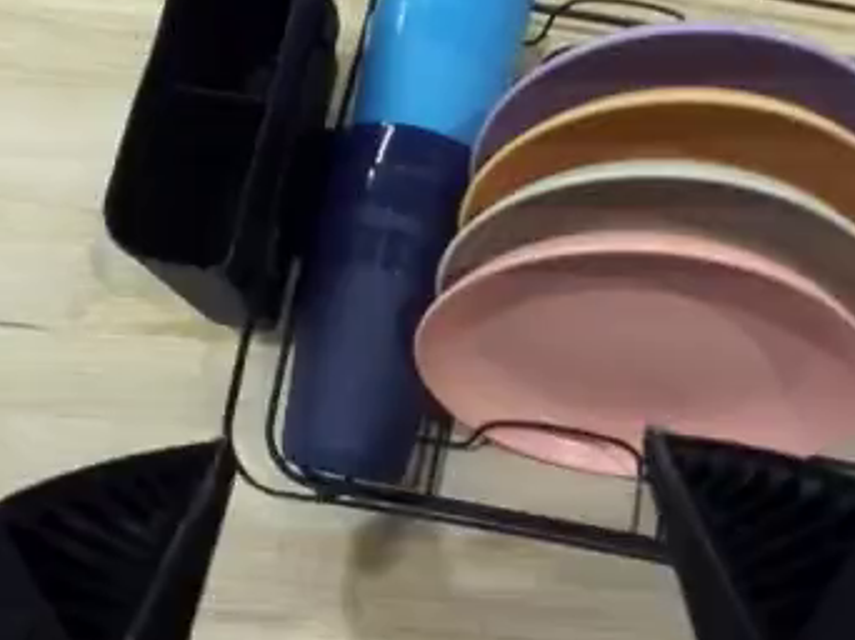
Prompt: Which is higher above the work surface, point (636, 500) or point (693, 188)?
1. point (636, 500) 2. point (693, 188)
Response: 2

